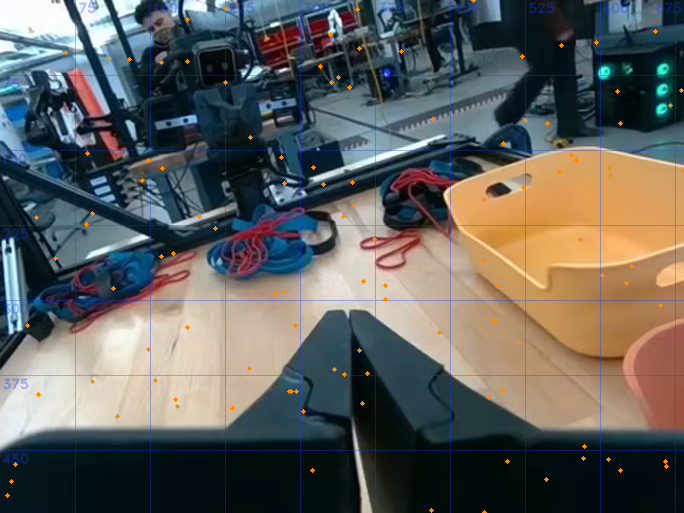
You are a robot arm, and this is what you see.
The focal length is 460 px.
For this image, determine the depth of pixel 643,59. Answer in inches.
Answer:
approx. 114.9 inches
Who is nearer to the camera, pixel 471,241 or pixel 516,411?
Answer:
pixel 516,411
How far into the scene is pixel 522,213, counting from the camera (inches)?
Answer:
approx. 18.1 inches
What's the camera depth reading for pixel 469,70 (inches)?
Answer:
approx. 211.9 inches
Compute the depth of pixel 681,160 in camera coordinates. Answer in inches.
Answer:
approx. 99.5 inches
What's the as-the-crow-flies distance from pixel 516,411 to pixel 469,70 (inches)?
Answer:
approx. 224.6 inches
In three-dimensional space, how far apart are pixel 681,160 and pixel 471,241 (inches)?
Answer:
approx. 107.0 inches
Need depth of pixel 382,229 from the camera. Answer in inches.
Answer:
approx. 23.6 inches
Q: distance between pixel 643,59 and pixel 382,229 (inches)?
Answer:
approx. 122.8 inches
